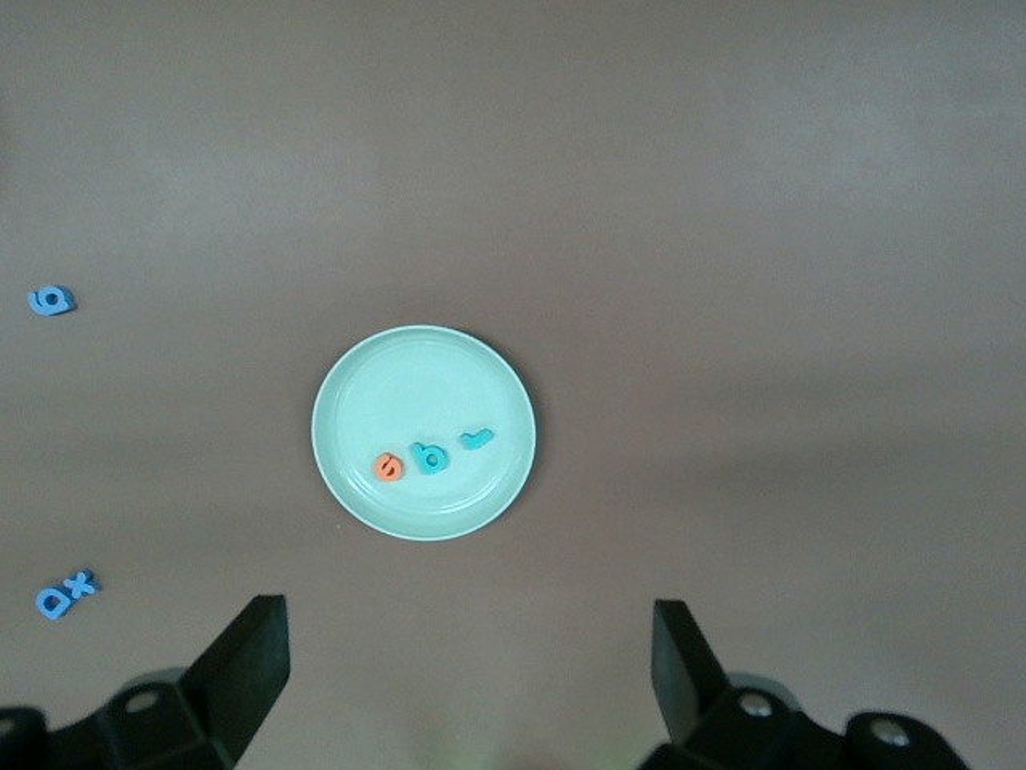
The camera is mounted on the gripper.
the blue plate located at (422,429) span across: 199 mm.
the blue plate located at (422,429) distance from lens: 570 mm.
